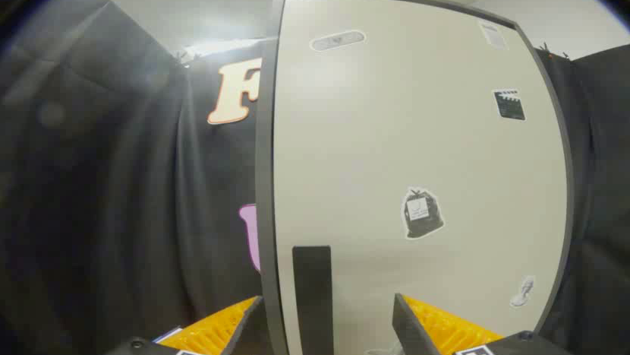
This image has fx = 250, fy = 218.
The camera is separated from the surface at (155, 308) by 57.2 cm.
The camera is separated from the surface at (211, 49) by 90.1 cm.
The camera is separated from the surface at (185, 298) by 68.6 cm.
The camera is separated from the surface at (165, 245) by 68.9 cm.
